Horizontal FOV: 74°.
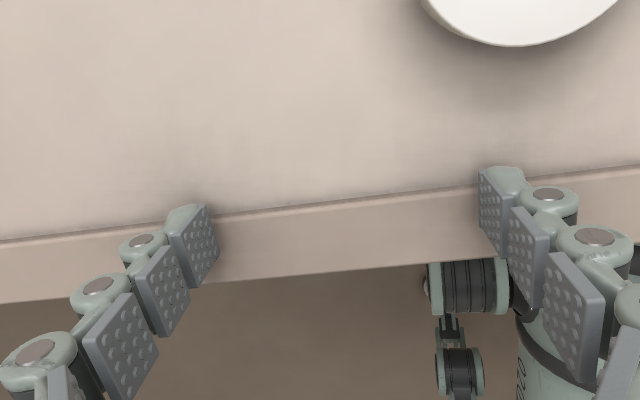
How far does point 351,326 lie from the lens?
112.4cm

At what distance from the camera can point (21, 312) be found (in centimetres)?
119.7

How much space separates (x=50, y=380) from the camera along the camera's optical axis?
8.5 cm

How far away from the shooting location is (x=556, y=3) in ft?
0.367

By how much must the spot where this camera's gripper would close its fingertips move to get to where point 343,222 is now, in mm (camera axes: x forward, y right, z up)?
(9, 2, 0)

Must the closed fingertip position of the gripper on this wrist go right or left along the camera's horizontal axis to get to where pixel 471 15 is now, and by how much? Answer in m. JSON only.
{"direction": "right", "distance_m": 0.034}

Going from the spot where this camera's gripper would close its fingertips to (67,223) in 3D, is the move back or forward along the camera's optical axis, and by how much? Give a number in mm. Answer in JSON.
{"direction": "forward", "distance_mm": 25}

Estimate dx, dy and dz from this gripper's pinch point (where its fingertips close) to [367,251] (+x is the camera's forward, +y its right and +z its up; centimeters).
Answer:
(1.4, 1.2, -1.1)

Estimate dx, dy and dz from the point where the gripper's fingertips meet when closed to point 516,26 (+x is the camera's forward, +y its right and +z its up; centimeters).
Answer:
(-3.4, 4.7, 5.6)

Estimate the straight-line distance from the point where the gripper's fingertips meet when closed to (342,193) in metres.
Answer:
0.015

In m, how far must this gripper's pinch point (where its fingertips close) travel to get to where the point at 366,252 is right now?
0.021

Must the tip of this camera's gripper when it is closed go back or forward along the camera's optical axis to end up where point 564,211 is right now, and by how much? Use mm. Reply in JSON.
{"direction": "back", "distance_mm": 37}

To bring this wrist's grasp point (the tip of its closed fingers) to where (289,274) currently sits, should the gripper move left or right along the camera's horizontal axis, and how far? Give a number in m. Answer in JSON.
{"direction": "left", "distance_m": 0.019}

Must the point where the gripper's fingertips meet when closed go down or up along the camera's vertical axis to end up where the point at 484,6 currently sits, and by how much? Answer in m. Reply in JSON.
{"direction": "up", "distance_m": 0.061}

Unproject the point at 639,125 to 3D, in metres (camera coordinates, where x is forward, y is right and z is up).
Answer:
(0.140, 0.106, 0.025)

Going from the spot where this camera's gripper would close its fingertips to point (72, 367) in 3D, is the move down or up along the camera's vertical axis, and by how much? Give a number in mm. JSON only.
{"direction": "down", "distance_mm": 28}

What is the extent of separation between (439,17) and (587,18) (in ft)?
0.126

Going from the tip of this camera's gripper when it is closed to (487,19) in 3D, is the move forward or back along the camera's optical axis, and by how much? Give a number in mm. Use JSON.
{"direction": "back", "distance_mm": 35}
